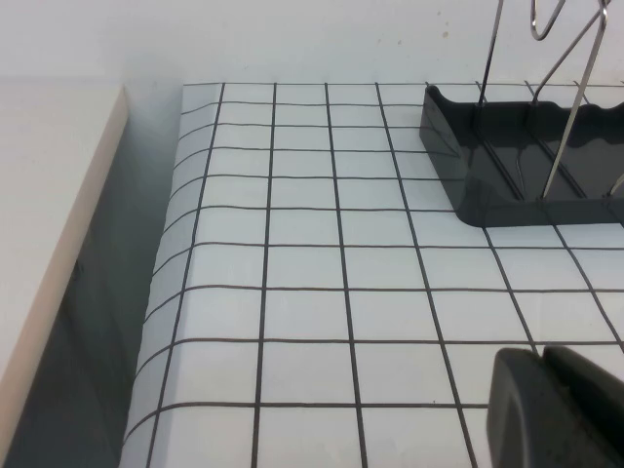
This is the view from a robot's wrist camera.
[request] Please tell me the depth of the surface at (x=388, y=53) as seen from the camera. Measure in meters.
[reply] Around 0.603 m.
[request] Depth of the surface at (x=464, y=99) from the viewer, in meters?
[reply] That's 0.595 m.
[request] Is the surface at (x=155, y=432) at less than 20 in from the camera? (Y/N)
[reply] Y.
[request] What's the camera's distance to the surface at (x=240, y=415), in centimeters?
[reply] Around 31.3 cm.
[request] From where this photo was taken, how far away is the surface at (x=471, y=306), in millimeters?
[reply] Roughly 378 mm from the viewpoint.
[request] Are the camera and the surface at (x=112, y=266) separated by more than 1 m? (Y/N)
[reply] N.
